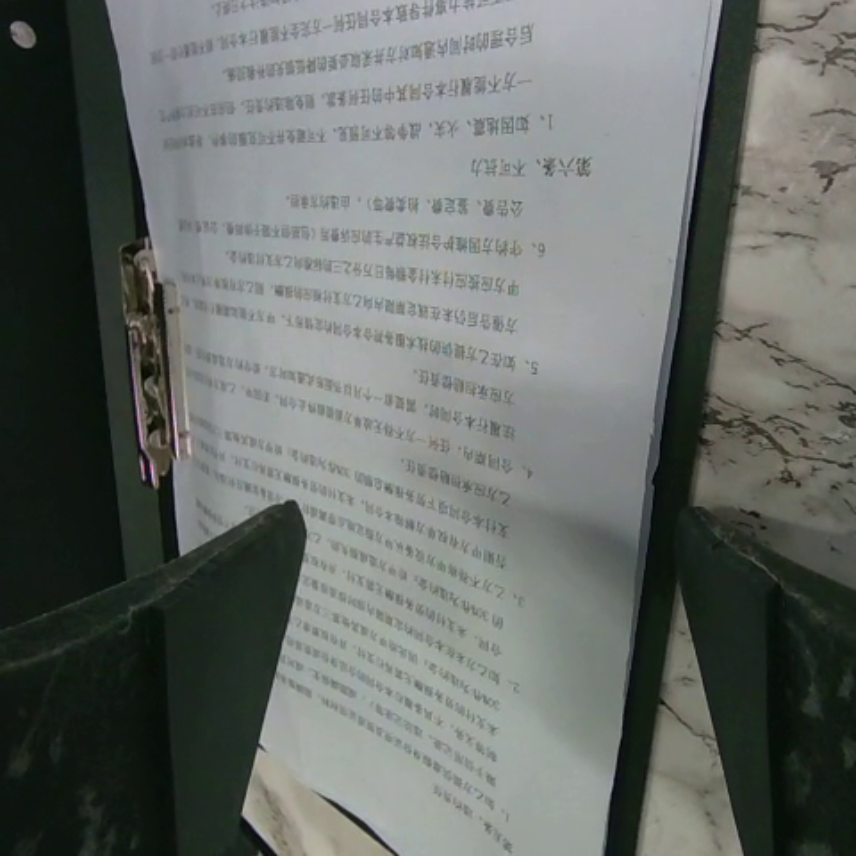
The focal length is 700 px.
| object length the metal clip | 8.9 centimeters |
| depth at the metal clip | 25.7 centimeters |
